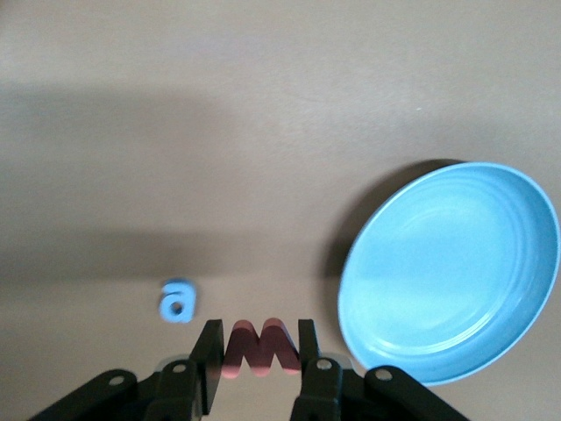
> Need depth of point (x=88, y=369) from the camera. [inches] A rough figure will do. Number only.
10
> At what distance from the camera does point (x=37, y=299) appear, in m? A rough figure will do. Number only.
0.24
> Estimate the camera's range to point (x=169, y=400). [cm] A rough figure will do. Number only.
9
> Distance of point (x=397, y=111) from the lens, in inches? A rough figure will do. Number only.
10
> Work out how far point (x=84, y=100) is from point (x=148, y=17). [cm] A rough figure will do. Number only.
7
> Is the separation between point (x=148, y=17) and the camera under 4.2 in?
no
